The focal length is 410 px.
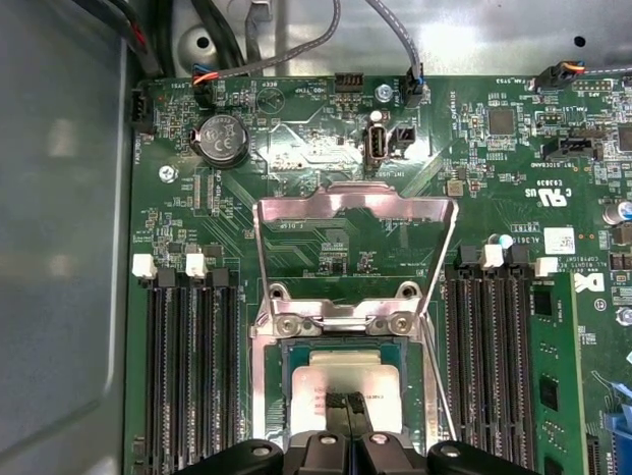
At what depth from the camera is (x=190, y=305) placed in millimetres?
165

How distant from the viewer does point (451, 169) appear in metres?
0.18

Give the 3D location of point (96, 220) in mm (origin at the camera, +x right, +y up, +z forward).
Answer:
(-83, 6, 151)

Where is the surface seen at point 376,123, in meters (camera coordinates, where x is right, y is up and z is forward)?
(0.024, 0.046, 0.164)

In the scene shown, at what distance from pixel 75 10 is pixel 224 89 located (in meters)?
0.06

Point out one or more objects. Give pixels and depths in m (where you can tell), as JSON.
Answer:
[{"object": "dull silver-grey square cpu", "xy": [317, 384], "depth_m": 0.158}, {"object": "silvery frame cpu cover", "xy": [348, 203]}]

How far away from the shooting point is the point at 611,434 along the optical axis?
16.5cm

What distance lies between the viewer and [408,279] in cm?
17.1

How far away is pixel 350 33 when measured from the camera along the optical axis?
197 mm

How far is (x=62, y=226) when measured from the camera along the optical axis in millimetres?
131

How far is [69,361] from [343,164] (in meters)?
0.13

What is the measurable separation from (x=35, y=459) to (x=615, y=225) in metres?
0.23

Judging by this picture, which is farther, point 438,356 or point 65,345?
point 438,356

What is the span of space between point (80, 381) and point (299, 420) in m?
0.08

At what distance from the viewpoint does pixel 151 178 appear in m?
0.17

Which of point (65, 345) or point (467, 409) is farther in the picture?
point (467, 409)

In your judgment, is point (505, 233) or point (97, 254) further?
point (505, 233)

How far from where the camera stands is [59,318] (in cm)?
12.8
